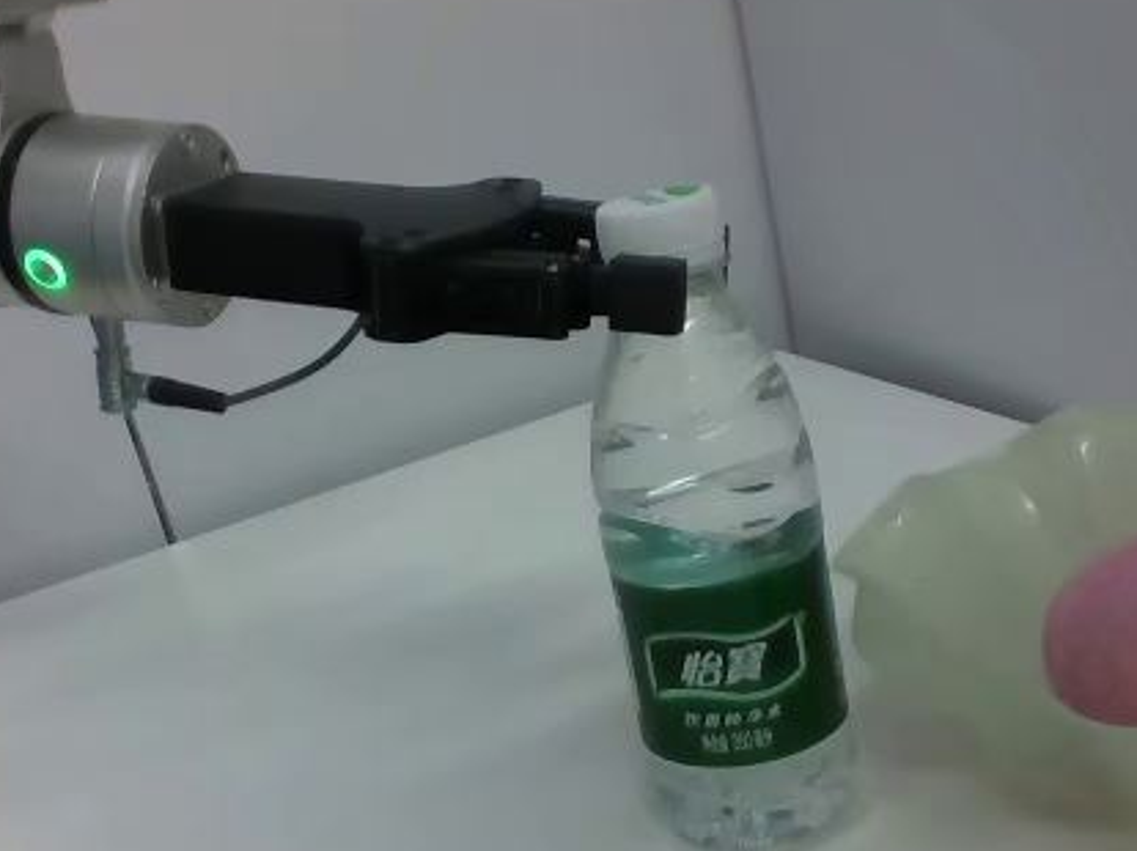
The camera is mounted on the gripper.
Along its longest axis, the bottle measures 18 centimetres.
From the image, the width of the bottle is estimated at 6 centimetres.
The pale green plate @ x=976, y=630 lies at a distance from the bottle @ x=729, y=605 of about 13 centimetres.
